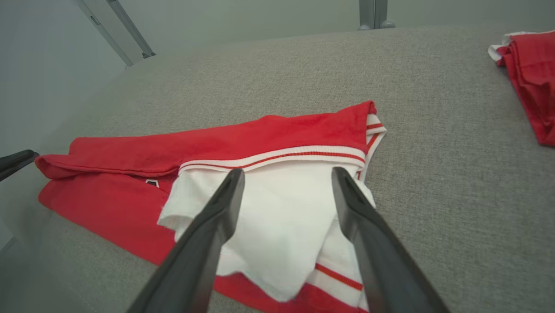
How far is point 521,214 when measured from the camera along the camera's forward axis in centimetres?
12.9

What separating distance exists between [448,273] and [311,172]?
0.337 feet

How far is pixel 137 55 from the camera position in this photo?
3.274 feet

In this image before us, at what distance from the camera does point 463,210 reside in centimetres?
14.1

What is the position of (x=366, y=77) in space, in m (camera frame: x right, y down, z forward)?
(0.099, -0.087, 0.244)

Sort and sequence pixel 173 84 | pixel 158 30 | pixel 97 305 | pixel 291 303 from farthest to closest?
1. pixel 158 30
2. pixel 173 84
3. pixel 97 305
4. pixel 291 303

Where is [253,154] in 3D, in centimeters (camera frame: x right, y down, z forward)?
(-2.1, -0.2, 19.8)

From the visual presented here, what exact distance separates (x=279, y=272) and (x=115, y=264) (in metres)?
0.186

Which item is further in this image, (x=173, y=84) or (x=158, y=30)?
(x=158, y=30)

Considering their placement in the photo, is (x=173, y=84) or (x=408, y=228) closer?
(x=408, y=228)

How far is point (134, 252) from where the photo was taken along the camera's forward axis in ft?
0.673

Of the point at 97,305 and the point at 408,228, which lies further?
the point at 97,305

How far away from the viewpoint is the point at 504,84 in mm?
187

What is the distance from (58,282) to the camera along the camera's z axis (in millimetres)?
244

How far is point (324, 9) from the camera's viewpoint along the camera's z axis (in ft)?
1.974

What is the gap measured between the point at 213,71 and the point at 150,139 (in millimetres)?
175

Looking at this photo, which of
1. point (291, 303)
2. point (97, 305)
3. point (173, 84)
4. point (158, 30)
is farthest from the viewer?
point (158, 30)

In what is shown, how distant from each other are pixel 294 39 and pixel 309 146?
0.280 metres

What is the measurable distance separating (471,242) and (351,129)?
4.18 inches

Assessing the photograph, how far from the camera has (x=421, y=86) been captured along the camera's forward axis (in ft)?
0.697

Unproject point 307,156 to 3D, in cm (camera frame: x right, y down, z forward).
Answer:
(2.3, 0.0, 17.2)

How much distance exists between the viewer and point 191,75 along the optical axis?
406mm

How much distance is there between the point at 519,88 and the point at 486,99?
0.090ft
